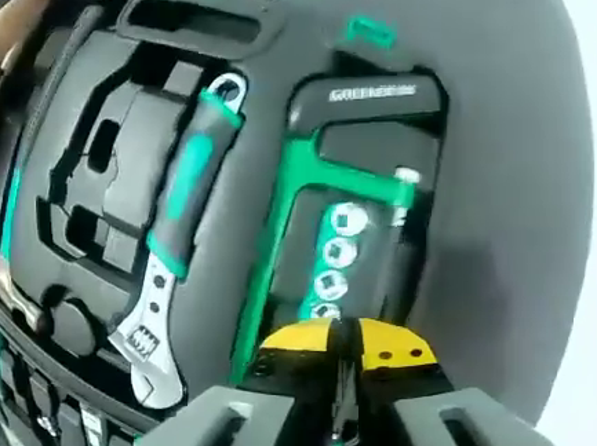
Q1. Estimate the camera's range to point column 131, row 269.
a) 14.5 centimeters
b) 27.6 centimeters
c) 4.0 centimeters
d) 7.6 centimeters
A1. a

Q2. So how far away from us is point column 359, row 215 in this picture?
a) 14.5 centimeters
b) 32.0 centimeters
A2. a

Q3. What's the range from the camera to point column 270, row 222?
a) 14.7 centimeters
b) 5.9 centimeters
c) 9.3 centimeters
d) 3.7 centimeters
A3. a

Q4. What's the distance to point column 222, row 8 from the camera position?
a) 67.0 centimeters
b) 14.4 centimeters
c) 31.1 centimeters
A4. b

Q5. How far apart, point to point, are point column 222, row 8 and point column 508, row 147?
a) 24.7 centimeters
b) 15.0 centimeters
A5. a

